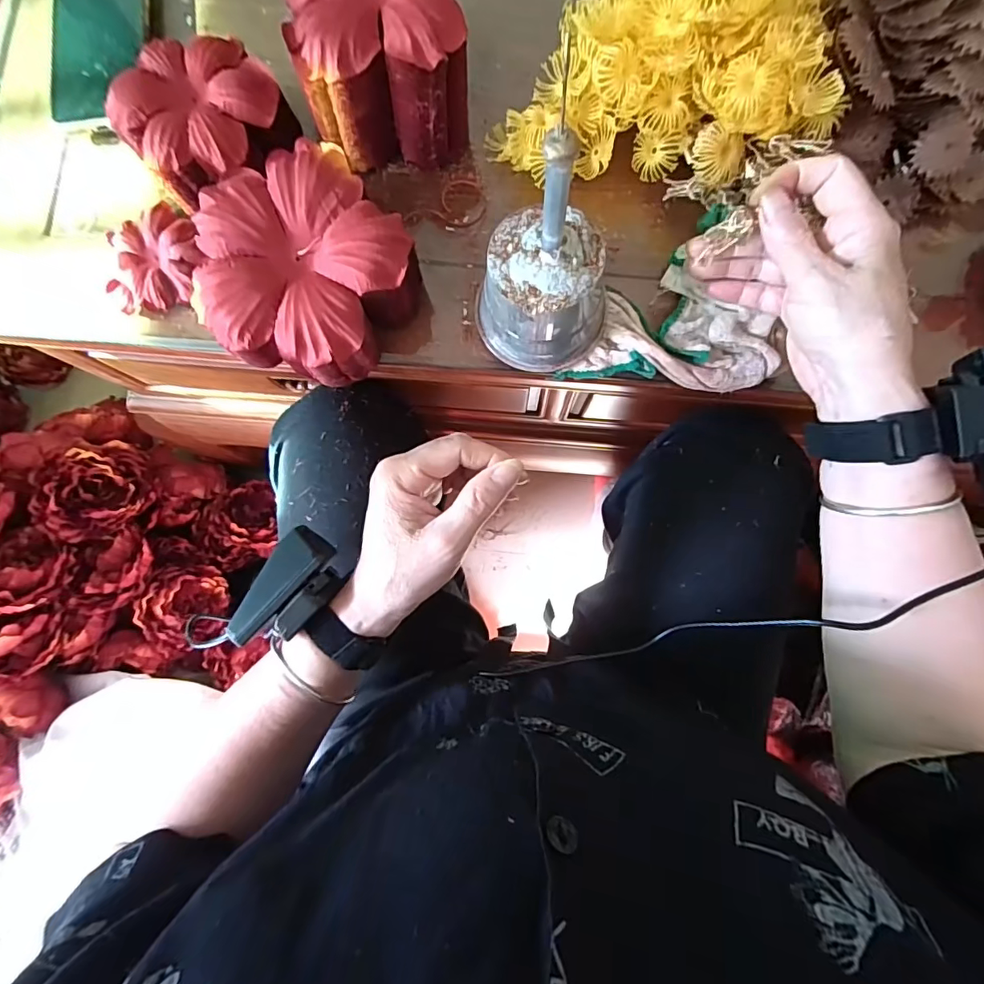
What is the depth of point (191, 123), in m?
0.319
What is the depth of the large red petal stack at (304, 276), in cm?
33.3
